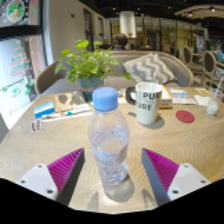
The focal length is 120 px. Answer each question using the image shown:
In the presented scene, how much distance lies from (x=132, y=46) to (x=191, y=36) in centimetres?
427.9

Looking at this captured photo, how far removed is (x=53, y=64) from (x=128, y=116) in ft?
4.713

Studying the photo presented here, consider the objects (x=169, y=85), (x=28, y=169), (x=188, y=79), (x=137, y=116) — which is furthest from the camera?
(x=169, y=85)

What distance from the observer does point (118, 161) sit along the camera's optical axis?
6.93 inches

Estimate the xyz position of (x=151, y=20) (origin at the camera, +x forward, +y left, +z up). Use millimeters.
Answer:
(4567, -2010, 4660)

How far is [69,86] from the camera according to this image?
1.314m

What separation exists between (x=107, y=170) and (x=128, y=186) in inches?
3.82

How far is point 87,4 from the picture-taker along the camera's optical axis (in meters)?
2.649

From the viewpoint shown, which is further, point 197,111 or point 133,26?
point 133,26

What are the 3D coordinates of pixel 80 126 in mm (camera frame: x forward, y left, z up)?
(432, 114, -54)

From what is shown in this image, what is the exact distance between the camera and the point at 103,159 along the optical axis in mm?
170

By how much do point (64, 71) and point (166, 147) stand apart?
1.729 m

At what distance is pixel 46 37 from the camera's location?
1.399 m

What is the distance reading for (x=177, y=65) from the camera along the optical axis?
124.8cm

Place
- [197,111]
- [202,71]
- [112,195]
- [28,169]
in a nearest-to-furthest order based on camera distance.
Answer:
[112,195] < [28,169] < [197,111] < [202,71]

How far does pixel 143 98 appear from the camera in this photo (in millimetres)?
365

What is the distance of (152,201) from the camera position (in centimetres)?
19.5

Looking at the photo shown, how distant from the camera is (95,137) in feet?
0.506

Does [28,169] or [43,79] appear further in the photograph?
[43,79]

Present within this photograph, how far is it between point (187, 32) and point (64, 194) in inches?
293.53

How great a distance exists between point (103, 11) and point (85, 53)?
218.99 inches

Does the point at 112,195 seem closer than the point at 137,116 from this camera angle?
Yes

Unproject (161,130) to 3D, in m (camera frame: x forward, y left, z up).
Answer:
(0.386, -0.167, -0.066)
